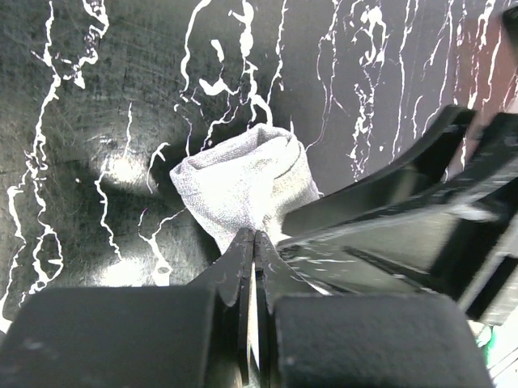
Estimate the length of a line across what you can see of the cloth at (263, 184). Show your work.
True size ~ 6.5 cm
Opposite edges: (194, 217), (308, 164)
Apparent size = sqrt((308 - 194)**2 + (217 - 164)**2) = 126 px
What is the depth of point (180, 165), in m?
0.155
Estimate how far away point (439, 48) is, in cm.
29.8
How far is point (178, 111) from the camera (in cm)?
16.8
